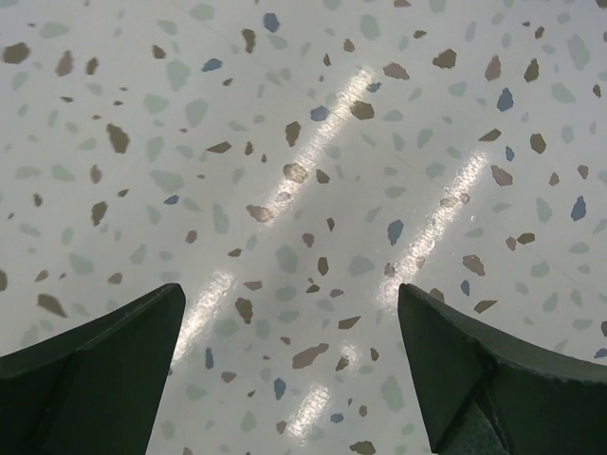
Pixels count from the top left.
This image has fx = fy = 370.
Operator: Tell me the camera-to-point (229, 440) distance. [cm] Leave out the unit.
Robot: 27.8
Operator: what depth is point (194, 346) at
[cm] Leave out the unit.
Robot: 27.9
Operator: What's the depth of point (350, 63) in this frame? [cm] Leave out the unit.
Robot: 28.5
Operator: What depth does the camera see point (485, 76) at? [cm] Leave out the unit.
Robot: 28.7
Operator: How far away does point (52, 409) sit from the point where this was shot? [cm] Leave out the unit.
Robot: 7.1
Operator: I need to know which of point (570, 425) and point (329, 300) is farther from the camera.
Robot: point (329, 300)
